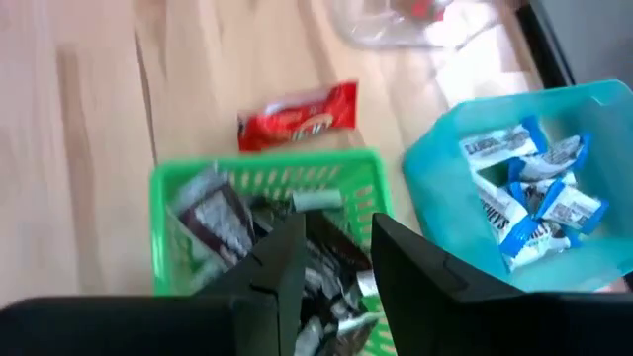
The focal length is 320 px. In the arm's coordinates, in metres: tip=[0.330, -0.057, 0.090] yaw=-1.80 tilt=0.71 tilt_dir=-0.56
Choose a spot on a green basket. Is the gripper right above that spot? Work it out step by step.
Green basket: pixel (269, 174)
Spot straight below the gripper: (289, 251)
Gap right in the image ≈ -0.020 m
Gap up in the image ≈ 0.034 m
Image right, in the arm's axes = (cos(yaw), sin(yaw)) = (cos(-1.80), sin(-1.80)) = (-0.227, -0.974)
Image up, in the arm's axes = (-sin(yaw), cos(yaw)) = (0.974, -0.227)
Move = gap right × image right + gap up × image up = -0.020 × (-0.227, -0.974) + 0.034 × (0.974, -0.227) = (0.038, 0.012) m
Goal = tip + move = (0.330, -0.057) + (0.038, 0.012) = (0.368, -0.045) m
Length of the move = √(0.038² + 0.012²) = 0.040 m
Lined up (within 0.02 m)? 0.040 ≥ 0.02, so no
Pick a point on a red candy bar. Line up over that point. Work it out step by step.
Red candy bar: pixel (313, 112)
Spot straight below the gripper: (289, 251)
Gap right in the image ≈ 0.008 m
Gap up in the image ≈ 0.087 m
Image right, in the arm's axes = (cos(yaw), sin(yaw)) = (cos(-1.80), sin(-1.80)) = (-0.227, -0.974)
Image up, in the arm's axes = (-sin(yaw), cos(yaw)) = (0.974, -0.227)
Move = gap right × image right + gap up × image up = 0.008 × (-0.227, -0.974) + 0.087 × (0.974, -0.227) = (0.083, -0.028) m
Goal = tip + move = (0.330, -0.057) + (0.083, -0.028) = (0.413, -0.085) m
Length of the move = √(0.083² + (-0.028)²) = 0.088 m
Lined up already (within 0.02 m)? 0.088 ≥ 0.02, so no
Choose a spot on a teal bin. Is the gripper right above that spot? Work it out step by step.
Teal bin: pixel (589, 108)
Spot straight below the gripper: (289, 251)
Gap right in the image ≈ 0.243 m
Gap up in the image ≈ 0.119 m
Image right, in the arm's axes = (cos(yaw), sin(yaw)) = (cos(-1.80), sin(-1.80)) = (-0.227, -0.974)
Image up, in the arm's axes = (-sin(yaw), cos(yaw)) = (0.974, -0.227)
Move = gap right × image right + gap up × image up = 0.243 × (-0.227, -0.974) + 0.119 × (0.974, -0.227) = (0.061, -0.264) m
Goal = tip + move = (0.330, -0.057) + (0.061, -0.264) = (0.391, -0.321) m
Length of the move = √(0.061² + (-0.264)²) = 0.271 m
Lined up (within 0.02 m)? 0.271 ≥ 0.02, so no
